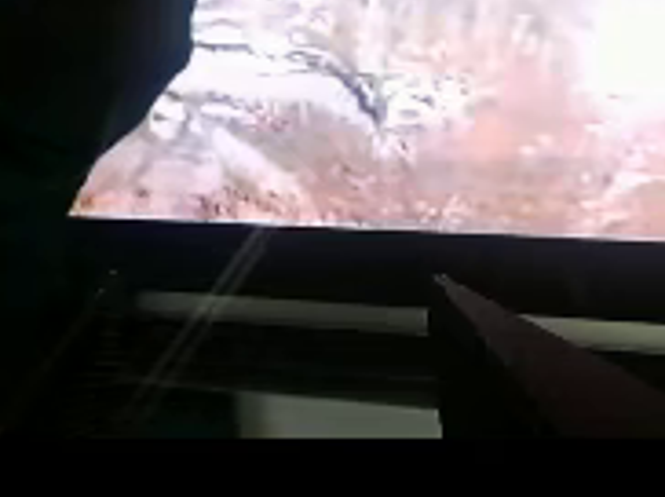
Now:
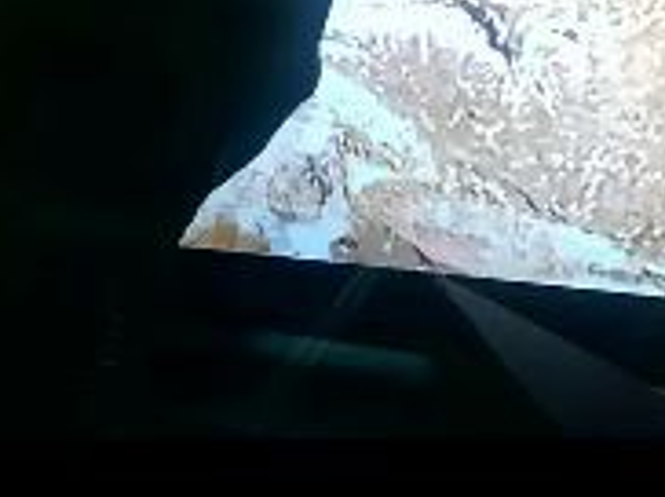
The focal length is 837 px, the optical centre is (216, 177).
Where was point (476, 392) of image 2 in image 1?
on the gripper
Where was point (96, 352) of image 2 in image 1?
on the gripper
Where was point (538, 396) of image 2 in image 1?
on the gripper
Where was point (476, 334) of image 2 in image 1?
on the gripper
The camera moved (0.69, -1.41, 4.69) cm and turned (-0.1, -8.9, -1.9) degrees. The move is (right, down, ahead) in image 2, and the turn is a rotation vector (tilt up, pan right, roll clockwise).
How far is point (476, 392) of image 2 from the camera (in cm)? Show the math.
In image 1: it moves with the camera, so can't triangulate
Estimated depth: about 14.0 cm
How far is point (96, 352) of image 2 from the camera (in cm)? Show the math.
In image 1: it moves with the camera, so can't triangulate
Estimated depth: about 15.1 cm
